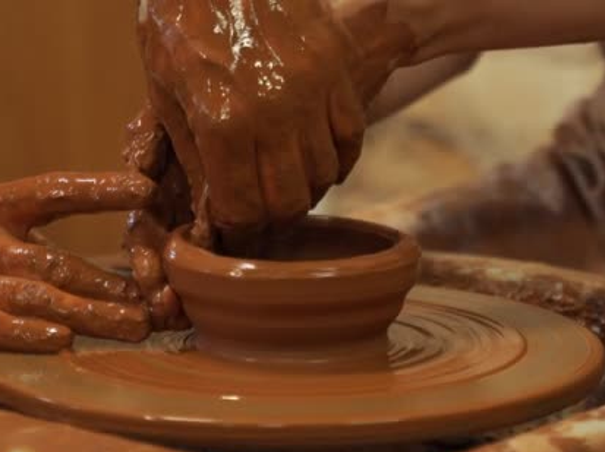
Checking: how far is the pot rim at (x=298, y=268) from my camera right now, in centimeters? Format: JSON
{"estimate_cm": 98.7}

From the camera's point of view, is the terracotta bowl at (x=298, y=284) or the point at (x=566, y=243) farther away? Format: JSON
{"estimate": "point at (x=566, y=243)"}

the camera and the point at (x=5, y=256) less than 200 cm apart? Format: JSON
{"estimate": true}

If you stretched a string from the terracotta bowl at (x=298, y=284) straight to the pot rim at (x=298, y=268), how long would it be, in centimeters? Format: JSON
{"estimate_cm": 0.8}

